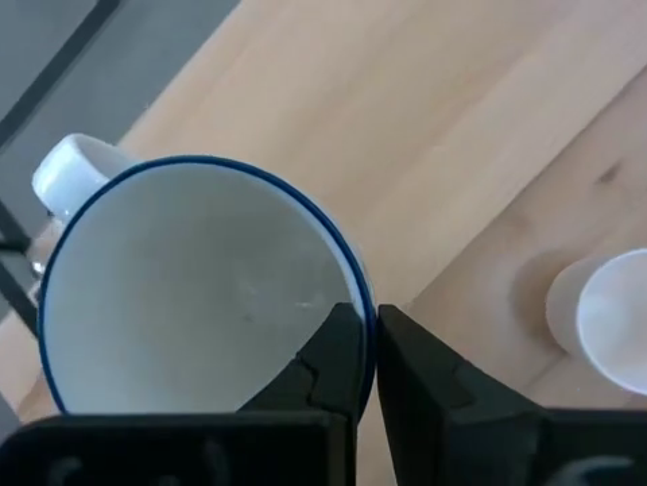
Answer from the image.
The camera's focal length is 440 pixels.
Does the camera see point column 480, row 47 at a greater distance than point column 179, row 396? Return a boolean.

True

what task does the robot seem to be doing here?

picking up or moving a mug

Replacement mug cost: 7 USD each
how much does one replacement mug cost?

A replacement mug costs 7 USD.

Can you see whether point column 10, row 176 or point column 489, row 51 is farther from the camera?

point column 10, row 176

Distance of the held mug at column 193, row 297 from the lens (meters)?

0.140

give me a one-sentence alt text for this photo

A black gripper pinches the blue rim of a white mug above a pale wooden surface, with a smaller white cup off to the right.

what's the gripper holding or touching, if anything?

the rim of a white mug

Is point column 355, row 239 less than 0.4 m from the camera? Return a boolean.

True

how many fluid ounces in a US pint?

16 fluid ounces

